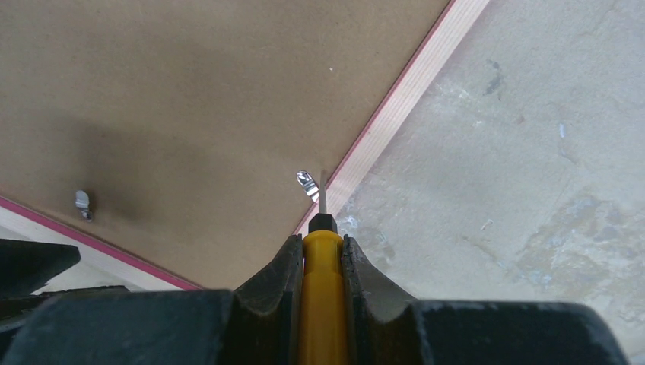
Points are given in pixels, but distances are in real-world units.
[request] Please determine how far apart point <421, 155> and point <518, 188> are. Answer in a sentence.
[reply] The actual distance between point <421, 155> and point <518, 188> is close to 6.9 centimeters.
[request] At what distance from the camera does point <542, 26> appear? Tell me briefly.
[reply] Measured from the camera, point <542, 26> is 17.4 centimeters away.
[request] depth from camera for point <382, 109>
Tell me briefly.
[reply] The z-distance from the camera to point <382, 109> is 18.9 centimeters.
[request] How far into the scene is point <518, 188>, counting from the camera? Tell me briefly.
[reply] The distance between the lens and point <518, 188> is 21.2 centimeters.
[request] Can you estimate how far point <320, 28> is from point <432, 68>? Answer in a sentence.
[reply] A straight line from point <432, 68> to point <320, 28> would be 6.5 centimeters long.
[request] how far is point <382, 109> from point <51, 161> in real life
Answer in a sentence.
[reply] The vector from point <51, 161> to point <382, 109> has a length of 20.9 centimeters.
